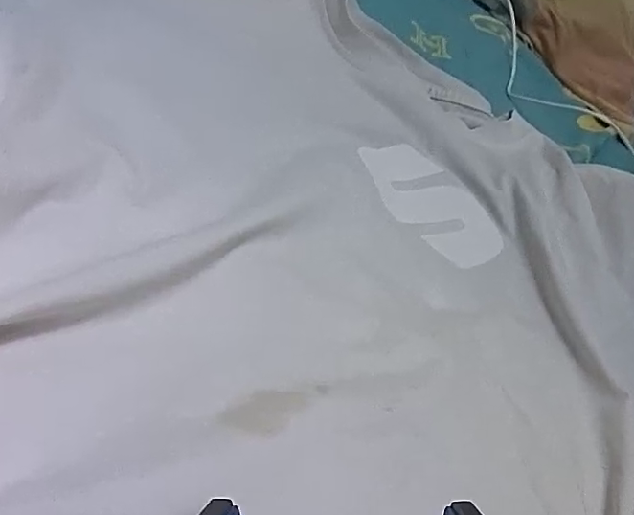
Euclidean distance the surface at (433, 177) to the surface at (577, 174) (centimeters) ... 19.1
camera depth of the surface at (252, 15) (centimeters) ... 43.1
the surface at (433, 177) camera distance (centimeters) ... 38.8
distance camera to the surface at (577, 174) (centimeters) ... 52.2
Euclidean the surface at (278, 375)–the surface at (165, 357) (centimeters) ... 3.8
which farther the surface at (165, 357) vs the surface at (530, 39) ... surface at (530, 39)
the surface at (278, 375) camera distance (centimeters) ... 23.0
measured distance the surface at (252, 15) to the surface at (530, 39) (centimeters) ... 57.0
